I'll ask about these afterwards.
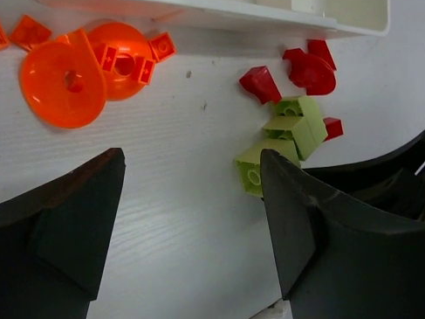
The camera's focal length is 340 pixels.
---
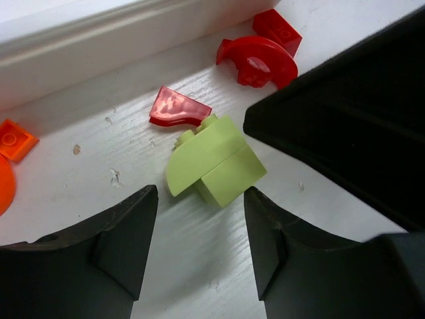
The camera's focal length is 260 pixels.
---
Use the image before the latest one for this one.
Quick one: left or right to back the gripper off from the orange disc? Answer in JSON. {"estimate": "right"}
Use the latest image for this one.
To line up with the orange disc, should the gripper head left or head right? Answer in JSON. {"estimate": "left"}
